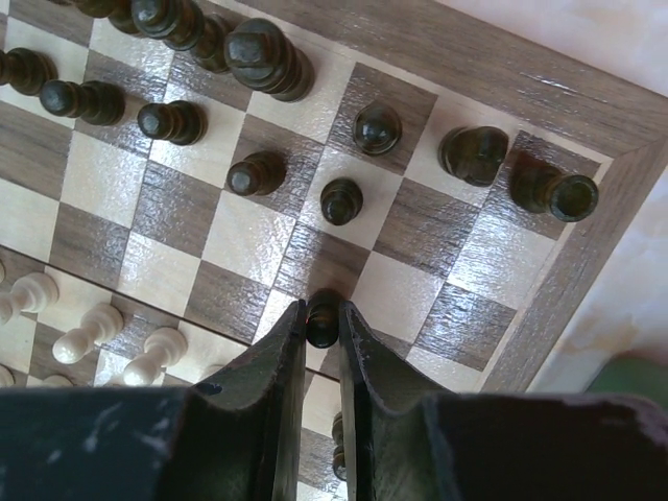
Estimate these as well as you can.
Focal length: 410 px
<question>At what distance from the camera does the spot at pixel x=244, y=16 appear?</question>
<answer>13.8 cm</answer>
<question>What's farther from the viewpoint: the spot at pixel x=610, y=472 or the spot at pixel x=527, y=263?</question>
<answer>the spot at pixel x=527, y=263</answer>
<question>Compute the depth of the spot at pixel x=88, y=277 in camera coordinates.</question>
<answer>17.0 cm</answer>
